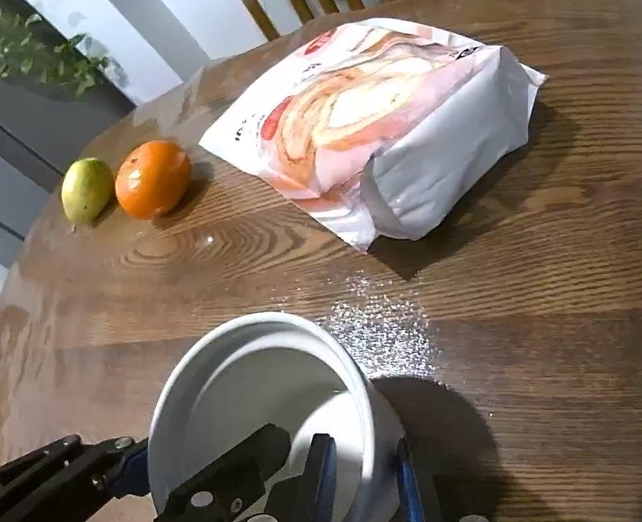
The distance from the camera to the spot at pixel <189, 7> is 1132 millimeters.
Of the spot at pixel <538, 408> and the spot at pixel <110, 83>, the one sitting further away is the spot at pixel <110, 83>.
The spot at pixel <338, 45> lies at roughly 281 millimeters from the camera.
